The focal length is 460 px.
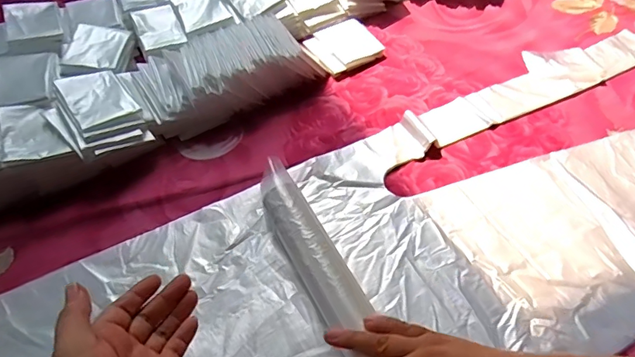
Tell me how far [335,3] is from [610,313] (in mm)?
493

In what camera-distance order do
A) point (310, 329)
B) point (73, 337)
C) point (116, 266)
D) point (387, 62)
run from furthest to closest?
1. point (387, 62)
2. point (116, 266)
3. point (310, 329)
4. point (73, 337)

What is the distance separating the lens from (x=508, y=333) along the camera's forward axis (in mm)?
373

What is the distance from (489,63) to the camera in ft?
1.882

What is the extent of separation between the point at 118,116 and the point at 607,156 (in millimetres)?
515

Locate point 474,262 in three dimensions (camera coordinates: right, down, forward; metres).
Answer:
(0.145, 0.077, 0.415)

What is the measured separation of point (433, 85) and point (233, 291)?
33.7 cm

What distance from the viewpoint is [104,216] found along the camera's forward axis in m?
0.479

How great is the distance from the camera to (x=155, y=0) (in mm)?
620

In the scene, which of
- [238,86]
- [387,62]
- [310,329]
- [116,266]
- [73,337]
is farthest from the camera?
[387,62]

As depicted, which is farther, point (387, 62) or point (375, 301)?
point (387, 62)

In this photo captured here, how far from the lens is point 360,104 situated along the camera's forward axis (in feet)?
1.796

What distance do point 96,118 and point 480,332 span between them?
424 millimetres

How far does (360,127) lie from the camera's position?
528 mm

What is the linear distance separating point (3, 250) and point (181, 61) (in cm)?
26.4

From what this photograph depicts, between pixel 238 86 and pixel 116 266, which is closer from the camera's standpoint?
pixel 116 266

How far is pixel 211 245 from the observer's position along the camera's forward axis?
449mm

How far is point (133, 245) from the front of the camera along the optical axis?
455mm

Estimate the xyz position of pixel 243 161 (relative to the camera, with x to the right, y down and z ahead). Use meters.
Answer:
(-0.081, -0.018, 0.510)

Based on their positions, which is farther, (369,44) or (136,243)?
(369,44)

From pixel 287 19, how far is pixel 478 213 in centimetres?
35.8

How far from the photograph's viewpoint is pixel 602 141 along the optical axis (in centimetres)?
48.2

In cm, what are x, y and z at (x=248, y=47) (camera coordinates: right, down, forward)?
(-7.9, -15.1, 54.0)
